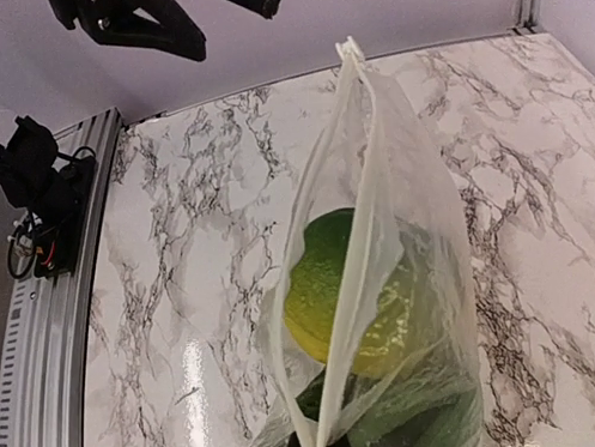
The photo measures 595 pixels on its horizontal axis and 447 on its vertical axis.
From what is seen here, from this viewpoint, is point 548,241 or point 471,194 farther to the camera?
point 471,194

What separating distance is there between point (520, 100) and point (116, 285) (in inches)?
21.02

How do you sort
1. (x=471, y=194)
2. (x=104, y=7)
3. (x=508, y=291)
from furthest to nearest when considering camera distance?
(x=471, y=194) > (x=508, y=291) > (x=104, y=7)

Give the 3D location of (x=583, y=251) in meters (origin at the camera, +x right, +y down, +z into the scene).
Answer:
(0.274, 0.024, 0.331)

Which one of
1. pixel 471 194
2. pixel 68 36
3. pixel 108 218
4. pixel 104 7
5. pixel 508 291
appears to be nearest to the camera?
pixel 104 7

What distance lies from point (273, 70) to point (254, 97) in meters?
0.094

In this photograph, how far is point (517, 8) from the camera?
22.60 inches

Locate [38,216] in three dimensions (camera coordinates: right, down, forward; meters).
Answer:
(-0.340, -0.012, 0.471)

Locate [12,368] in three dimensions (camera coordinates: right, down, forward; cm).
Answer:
(-34.3, 17.0, 39.3)

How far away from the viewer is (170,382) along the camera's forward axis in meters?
0.351

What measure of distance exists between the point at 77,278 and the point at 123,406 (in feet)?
0.587

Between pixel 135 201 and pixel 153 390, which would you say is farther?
pixel 135 201

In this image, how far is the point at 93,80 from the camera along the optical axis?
1.974ft

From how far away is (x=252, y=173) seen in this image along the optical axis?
0.478 metres

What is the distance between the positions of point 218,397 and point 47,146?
354 millimetres

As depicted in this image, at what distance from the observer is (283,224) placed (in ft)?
1.394

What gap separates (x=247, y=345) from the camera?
35.8 cm

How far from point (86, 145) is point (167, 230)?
0.276 m

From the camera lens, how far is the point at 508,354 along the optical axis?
300 mm

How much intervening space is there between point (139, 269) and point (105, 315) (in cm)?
6.4

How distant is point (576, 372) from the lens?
0.898ft

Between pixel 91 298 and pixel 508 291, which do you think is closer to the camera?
pixel 508 291

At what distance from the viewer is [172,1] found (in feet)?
0.491
